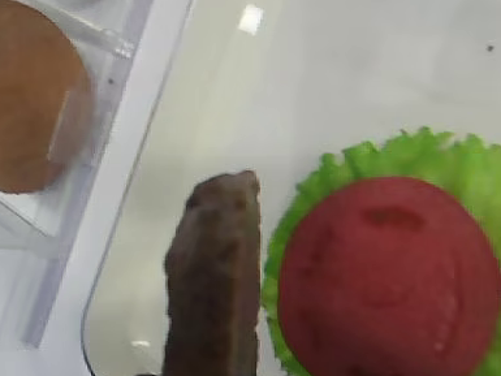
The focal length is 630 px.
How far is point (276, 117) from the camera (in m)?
0.286
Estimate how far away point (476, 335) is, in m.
0.207
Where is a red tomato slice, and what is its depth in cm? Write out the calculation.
Pixel: (391, 276)
Edges: (302, 363), (477, 224)
Size in the image = sqrt((477 - 302)**2 + (363 - 224)**2) = 223 px
Real size ~ 8.1 cm
Distance from the camera = focal length * real size / size in the image = 630 * 8.1 / 223 = 22.9 cm
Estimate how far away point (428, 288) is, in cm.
21.6
